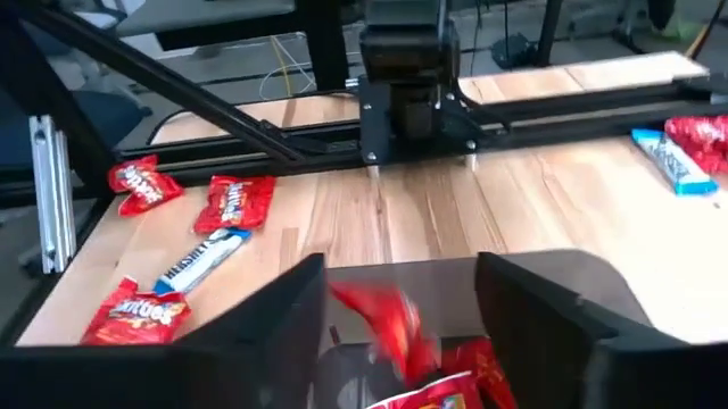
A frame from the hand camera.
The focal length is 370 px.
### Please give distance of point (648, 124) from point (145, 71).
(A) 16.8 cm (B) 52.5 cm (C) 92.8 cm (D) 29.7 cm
B

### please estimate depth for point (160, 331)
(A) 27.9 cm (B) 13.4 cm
A

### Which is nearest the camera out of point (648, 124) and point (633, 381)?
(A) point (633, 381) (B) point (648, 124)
A

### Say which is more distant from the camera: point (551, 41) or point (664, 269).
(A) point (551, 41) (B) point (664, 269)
A

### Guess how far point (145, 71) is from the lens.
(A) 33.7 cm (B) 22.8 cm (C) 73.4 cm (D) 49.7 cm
A

